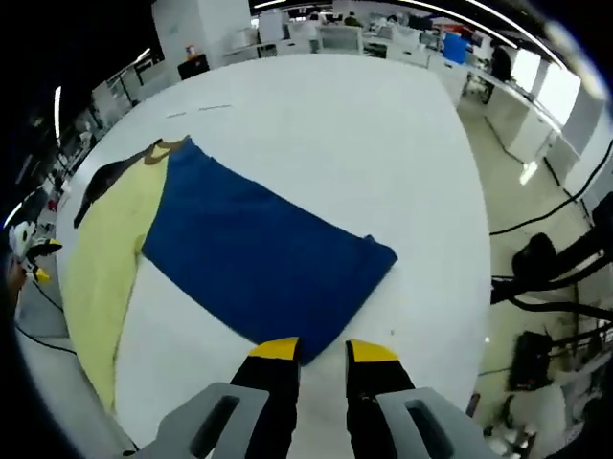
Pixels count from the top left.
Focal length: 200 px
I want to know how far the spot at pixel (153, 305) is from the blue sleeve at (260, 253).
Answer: 123 mm
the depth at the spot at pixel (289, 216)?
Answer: 173 mm
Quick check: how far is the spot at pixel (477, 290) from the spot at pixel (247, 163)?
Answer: 272 mm
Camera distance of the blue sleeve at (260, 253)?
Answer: 158 mm
